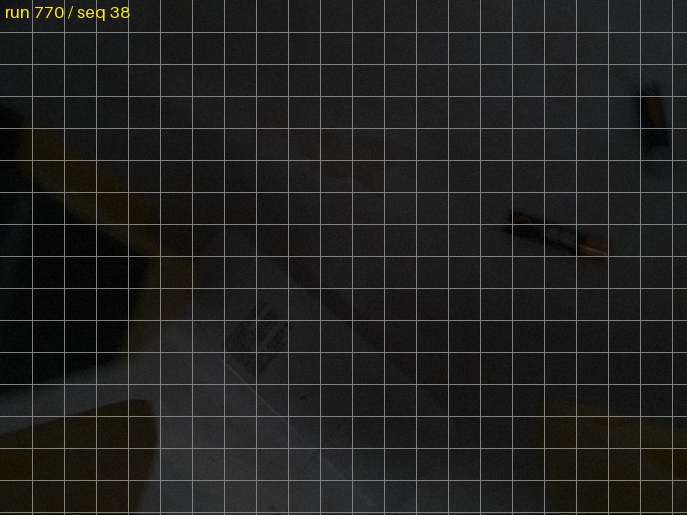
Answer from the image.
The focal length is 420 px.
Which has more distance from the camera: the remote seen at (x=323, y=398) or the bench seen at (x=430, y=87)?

That would be the bench.

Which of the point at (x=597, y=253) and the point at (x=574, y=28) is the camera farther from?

The more distant is the point at (x=574, y=28).

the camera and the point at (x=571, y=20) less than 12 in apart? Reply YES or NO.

YES

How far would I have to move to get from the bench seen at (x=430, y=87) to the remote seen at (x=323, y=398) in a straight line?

Best guess: 6.0 in.

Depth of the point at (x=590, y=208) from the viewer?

Depth: 7.2 in.

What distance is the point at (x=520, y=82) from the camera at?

Roughly 7.9 in from the viewpoint.

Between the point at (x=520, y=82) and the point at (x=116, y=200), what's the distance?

Estimated: 7.7 in.

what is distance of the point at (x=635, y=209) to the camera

Approximately 7.1 in.

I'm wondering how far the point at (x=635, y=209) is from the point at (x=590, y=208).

0.7 in or so.

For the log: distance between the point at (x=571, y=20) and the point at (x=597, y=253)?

Close to 4.7 in.

